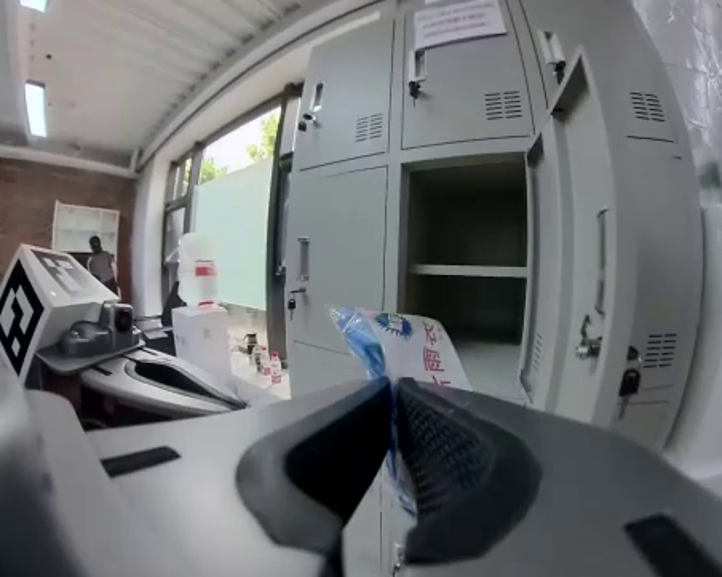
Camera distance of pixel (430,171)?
0.456 metres
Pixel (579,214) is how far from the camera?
0.187 metres
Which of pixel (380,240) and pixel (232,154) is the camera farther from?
pixel (232,154)
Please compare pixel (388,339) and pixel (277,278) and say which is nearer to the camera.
pixel (388,339)
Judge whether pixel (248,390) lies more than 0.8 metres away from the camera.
yes
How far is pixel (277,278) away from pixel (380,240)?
1.389 metres
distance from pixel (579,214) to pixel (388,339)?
0.247 metres
